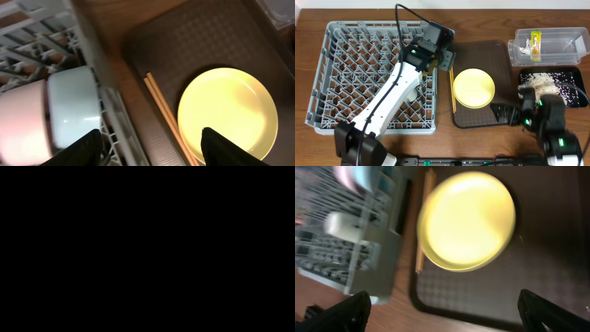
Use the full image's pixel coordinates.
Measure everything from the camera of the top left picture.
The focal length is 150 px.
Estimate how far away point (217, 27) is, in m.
0.316
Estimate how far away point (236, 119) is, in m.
0.292
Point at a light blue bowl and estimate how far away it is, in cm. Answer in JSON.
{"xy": [74, 106], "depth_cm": 16.9}
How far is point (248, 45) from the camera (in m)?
0.312
